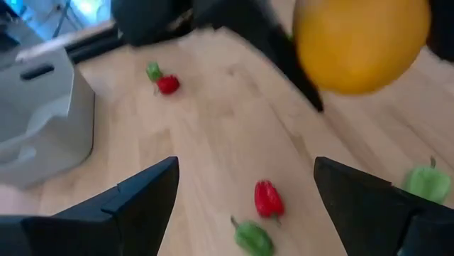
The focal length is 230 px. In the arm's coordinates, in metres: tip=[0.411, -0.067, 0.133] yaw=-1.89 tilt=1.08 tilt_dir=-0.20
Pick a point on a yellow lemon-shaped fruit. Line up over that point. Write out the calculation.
Yellow lemon-shaped fruit: pixel (360, 36)
Going straight down, the gripper lands at: (273, 242)
Gap right in the picture ≈ 0.050 m
Gap up in the picture ≈ 0.026 m
Picture right, in the arm's axes = (cos(yaw), sin(yaw)) = (cos(-1.89), sin(-1.89)) = (-0.314, -0.949)
Picture up, in the arm's axes = (-sin(yaw), cos(yaw)) = (0.949, -0.314)
Move = gap right × picture right + gap up × picture up = 0.050 × (-0.314, -0.949) + 0.026 × (0.949, -0.314) = (0.009, -0.056) m
Target = tip + move = (0.411, -0.067) + (0.009, -0.056) = (0.420, -0.123) m
Length of the move = √(0.009² + (-0.056)²) = 0.057 m
Lined up before moving (within 0.02 m)? 0.057 ≥ 0.02, so no
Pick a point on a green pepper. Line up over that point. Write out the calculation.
Green pepper: pixel (252, 239)
Going straight down, the gripper lands at: (273, 242)
Gap right in the picture ≈ -0.017 m
Gap up in the picture ≈ 0.003 m
Picture right, in the arm's axes = (cos(yaw), sin(yaw)) = (cos(-1.89), sin(-1.89)) = (-0.314, -0.949)
Picture up, in the arm's axes = (-sin(yaw), cos(yaw)) = (0.949, -0.314)
Move = gap right × picture right + gap up × picture up = -0.017 × (-0.314, -0.949) + 0.003 × (0.949, -0.314) = (0.008, 0.015) m
Target = tip + move = (0.411, -0.067) + (0.008, 0.015) = (0.419, -0.052) m
Length of the move = √(0.008² + 0.015²) = 0.017 m
Lined up before moving (within 0.02 m)? 0.017 < 0.02, so yes
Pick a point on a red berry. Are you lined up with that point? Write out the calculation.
Red berry: pixel (167, 82)
Going straight down, the gripper lands at: (273, 242)
Gap right in the picture ≈ -0.132 m
Gap up in the picture ≈ 0.236 m
Picture right, in the arm's axes = (cos(yaw), sin(yaw)) = (cos(-1.89), sin(-1.89)) = (-0.314, -0.949)
Picture up, in the arm's axes = (-sin(yaw), cos(yaw)) = (0.949, -0.314)
Move = gap right × picture right + gap up × picture up = -0.132 × (-0.314, -0.949) + 0.236 × (0.949, -0.314) = (0.265, 0.051) m
Target = tip + move = (0.411, -0.067) + (0.265, 0.051) = (0.676, -0.016) m
Length of the move = √(0.265² + 0.051²) = 0.270 m
Lined up (within 0.02 m)? 0.270 ≥ 0.02, so no
